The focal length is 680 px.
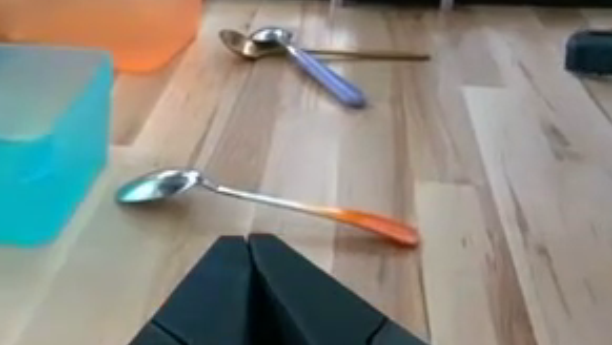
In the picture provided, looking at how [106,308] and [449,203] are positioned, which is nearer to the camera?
[106,308]

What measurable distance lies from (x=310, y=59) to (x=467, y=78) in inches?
4.76

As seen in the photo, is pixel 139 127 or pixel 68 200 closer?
pixel 68 200

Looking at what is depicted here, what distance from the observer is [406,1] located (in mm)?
703

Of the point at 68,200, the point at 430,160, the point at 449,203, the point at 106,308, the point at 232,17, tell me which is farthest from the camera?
the point at 232,17

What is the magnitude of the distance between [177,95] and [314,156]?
130mm

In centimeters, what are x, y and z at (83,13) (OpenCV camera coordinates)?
(-17.9, -12.8, 52.4)

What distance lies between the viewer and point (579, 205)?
40.5cm

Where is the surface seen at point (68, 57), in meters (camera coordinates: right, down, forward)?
(-0.146, -0.071, 0.402)

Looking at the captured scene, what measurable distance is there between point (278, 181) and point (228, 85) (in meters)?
0.145

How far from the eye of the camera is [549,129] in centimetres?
48.5

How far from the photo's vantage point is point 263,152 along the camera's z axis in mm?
439

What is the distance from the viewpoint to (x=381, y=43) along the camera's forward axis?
2.005ft

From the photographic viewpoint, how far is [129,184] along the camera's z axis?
384 mm

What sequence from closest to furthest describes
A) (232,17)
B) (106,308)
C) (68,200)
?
(106,308)
(68,200)
(232,17)

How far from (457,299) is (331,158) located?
5.37 inches

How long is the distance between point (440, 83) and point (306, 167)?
0.554ft

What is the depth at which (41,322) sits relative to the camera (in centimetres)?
29.5

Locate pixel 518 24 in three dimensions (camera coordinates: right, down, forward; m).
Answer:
(0.191, -0.137, 0.660)

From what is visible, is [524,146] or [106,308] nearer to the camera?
[106,308]

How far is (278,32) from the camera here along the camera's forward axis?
59.2 cm

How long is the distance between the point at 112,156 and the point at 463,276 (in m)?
0.220

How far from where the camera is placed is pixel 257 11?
67.6 centimetres
